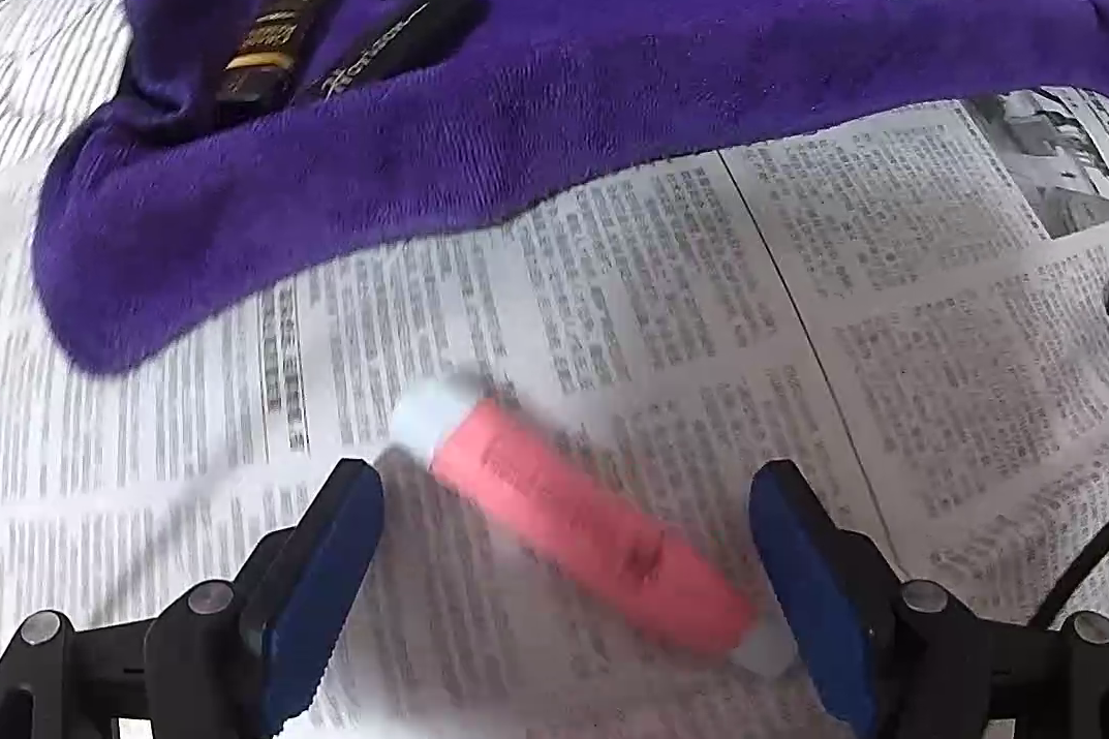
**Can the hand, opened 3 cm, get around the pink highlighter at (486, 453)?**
yes

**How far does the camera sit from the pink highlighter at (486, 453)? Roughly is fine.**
11 cm

